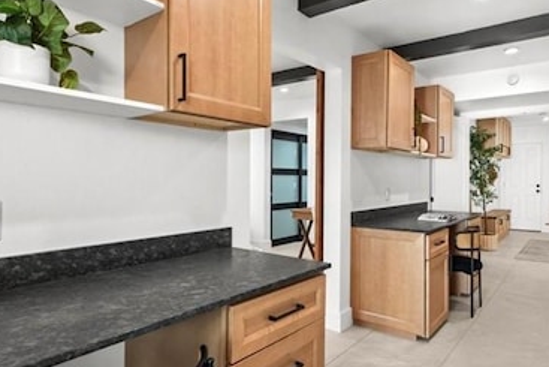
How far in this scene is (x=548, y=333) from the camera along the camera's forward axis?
9.69 ft

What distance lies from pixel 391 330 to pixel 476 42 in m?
2.54

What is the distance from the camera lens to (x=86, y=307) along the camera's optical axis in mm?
1199

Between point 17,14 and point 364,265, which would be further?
point 364,265

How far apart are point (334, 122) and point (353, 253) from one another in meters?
1.12

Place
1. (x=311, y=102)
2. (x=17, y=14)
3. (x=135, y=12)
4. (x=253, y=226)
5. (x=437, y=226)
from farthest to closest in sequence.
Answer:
1. (x=253, y=226)
2. (x=311, y=102)
3. (x=437, y=226)
4. (x=135, y=12)
5. (x=17, y=14)

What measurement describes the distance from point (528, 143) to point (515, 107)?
4.35 m

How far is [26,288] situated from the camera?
4.60ft

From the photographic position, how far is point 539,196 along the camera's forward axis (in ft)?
26.5

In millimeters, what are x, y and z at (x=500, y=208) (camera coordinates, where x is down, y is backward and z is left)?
(572, -8409, -5097)

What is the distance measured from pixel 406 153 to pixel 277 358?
274cm

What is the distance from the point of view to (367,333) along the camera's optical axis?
313 centimetres

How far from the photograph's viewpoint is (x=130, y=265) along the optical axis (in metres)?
1.70

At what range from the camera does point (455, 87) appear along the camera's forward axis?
4.51m

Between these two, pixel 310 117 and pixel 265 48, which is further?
pixel 310 117

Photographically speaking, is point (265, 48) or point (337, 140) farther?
point (337, 140)

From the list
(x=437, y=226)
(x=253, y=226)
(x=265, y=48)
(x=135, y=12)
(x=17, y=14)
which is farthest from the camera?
(x=253, y=226)

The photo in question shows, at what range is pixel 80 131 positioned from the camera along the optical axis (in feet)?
5.17

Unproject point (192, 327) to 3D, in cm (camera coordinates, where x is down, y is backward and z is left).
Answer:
(49, -139, 27)

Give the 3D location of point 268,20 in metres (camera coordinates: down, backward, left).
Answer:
(-0.76, -1.87, 0.02)

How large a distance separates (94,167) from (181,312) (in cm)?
77

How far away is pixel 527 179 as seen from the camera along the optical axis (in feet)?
27.1

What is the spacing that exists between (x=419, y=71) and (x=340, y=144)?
192cm
